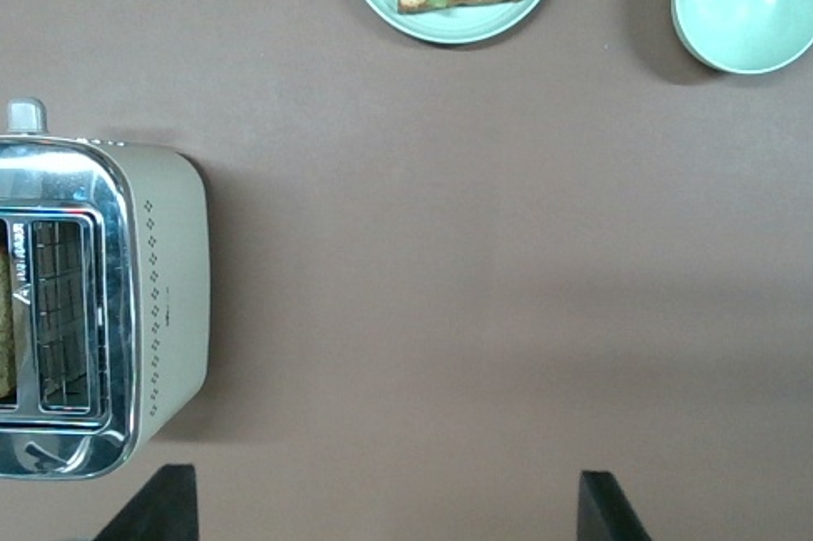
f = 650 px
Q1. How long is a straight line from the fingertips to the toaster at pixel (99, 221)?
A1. 368 mm

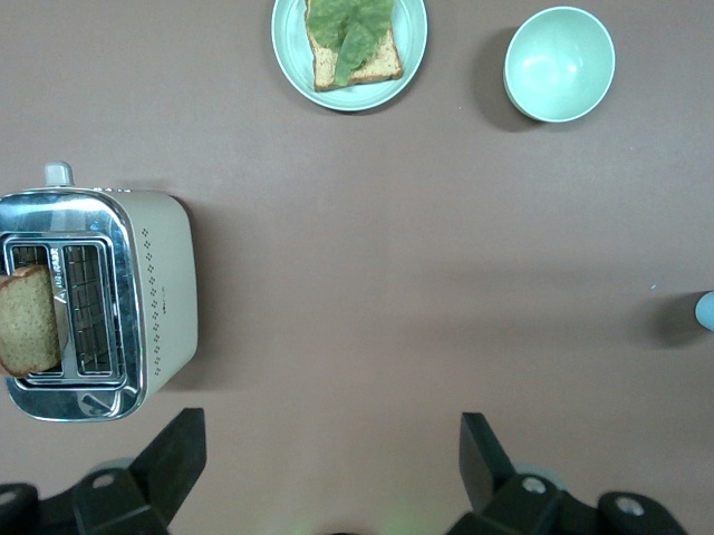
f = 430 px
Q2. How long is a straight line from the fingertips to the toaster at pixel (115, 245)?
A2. 370 mm

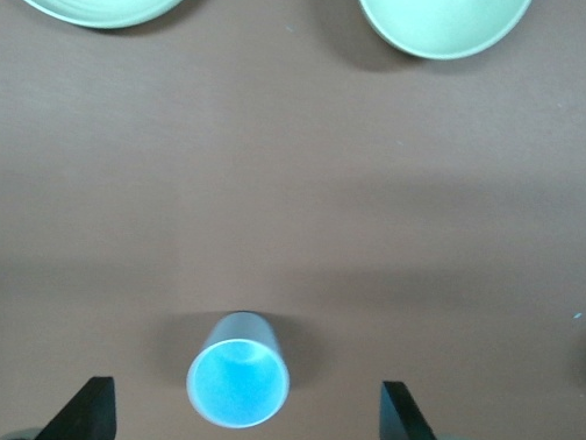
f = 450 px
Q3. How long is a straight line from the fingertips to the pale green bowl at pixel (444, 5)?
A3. 348 mm

